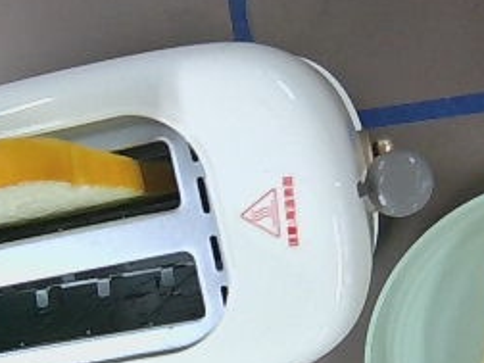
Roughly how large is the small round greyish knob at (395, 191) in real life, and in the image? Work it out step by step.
True size ~ 2.5 cm
Endpoints: (388, 215), (409, 150)
Size in pixels = sqrt((409 - 388)**2 + (215 - 150)**2) = 68 px
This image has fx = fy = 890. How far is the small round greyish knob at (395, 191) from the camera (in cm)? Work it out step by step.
Depth = focal length * true size / size in pixels = 890 * 2.5 / 68 = 32.7 cm
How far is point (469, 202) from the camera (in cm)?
43.8
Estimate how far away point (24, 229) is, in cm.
34.9
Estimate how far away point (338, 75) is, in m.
0.462
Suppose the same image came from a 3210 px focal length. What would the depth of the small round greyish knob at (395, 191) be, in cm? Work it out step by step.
Depth = focal length * true size / size in pixels = 3210 * 2.5 / 68 = 118.0 cm
